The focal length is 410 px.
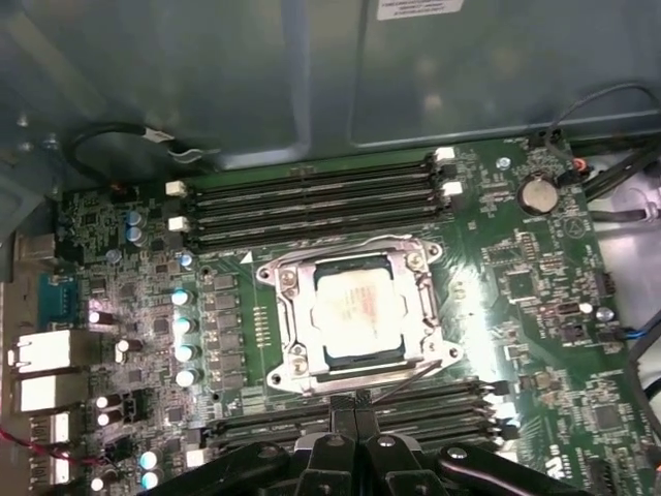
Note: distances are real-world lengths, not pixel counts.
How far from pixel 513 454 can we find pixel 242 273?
0.556 ft

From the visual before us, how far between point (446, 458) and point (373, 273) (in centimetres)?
12.2

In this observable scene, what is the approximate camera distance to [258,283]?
0.733 ft

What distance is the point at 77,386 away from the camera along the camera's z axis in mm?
200

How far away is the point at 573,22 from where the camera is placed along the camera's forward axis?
0.158m

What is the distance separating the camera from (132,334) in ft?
0.710

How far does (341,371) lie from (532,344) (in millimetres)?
104

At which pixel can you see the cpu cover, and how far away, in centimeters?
(291, 311), 21.5 centimeters

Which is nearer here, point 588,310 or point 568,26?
point 568,26

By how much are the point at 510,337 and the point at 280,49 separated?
0.181m

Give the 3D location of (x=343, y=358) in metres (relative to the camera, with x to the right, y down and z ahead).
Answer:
(0.008, 0.054, 0.210)

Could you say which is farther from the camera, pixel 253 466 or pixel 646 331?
pixel 646 331

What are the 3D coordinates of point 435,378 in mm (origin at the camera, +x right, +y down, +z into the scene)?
(56, 66, 213)

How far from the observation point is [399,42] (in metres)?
0.157

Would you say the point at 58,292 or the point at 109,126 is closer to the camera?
the point at 109,126

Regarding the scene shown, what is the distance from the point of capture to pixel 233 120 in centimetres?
19.6

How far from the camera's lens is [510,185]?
239mm

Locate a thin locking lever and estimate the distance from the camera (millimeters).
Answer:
(399, 386), 211 millimeters

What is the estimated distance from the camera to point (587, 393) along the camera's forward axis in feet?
0.704
